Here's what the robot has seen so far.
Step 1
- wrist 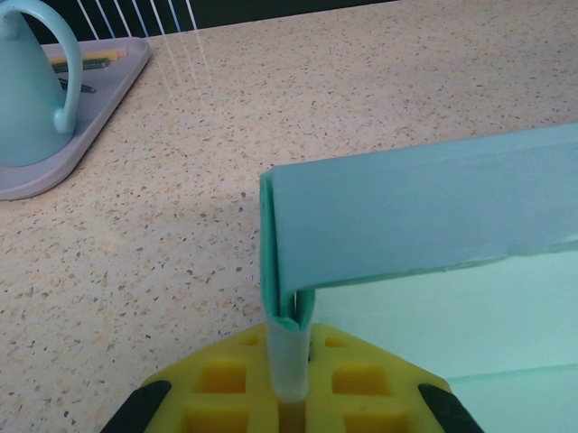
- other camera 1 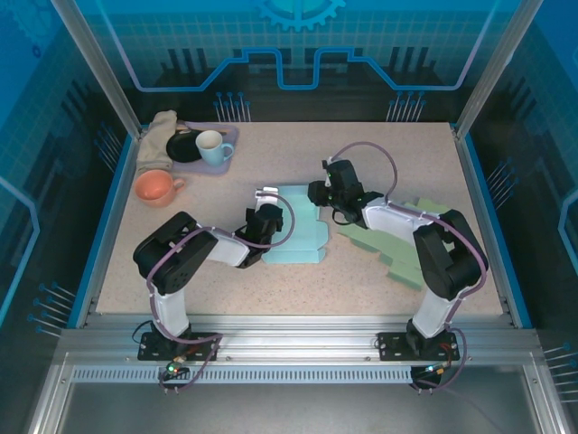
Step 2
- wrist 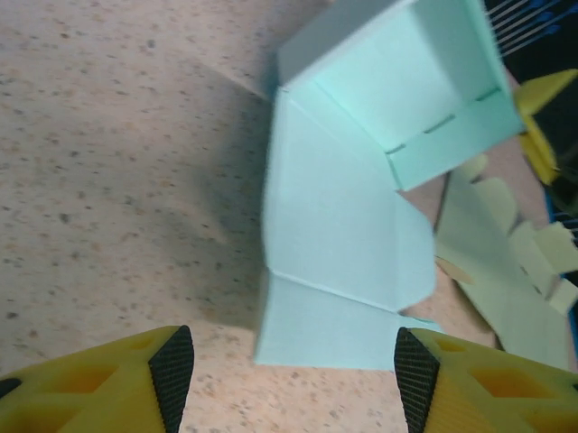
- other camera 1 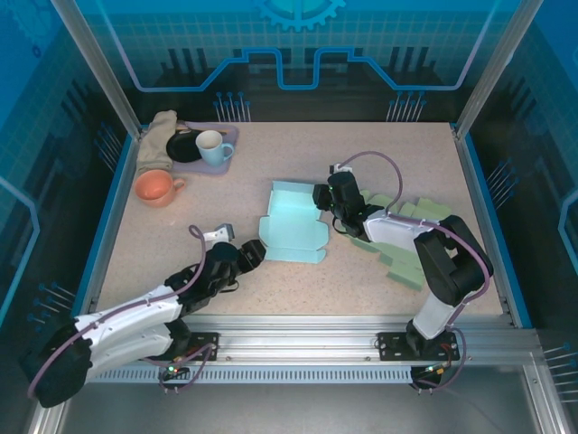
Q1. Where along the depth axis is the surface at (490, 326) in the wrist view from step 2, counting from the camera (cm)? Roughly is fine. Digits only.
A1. 37

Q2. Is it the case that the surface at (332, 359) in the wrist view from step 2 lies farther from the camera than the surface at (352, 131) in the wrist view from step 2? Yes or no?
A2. No

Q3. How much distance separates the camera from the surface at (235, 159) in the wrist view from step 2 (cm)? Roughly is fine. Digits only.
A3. 21

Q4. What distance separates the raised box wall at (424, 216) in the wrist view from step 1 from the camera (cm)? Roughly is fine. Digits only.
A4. 6

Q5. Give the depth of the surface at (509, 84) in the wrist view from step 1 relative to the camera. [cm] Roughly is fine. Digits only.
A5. 26

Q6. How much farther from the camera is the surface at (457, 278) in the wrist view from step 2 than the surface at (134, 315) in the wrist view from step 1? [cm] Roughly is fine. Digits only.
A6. 18

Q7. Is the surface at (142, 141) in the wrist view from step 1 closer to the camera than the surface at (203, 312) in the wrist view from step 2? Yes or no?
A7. No

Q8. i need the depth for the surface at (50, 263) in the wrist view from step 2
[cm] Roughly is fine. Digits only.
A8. 14

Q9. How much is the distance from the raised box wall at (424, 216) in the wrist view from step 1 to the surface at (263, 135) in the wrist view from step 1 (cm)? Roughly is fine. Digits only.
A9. 20

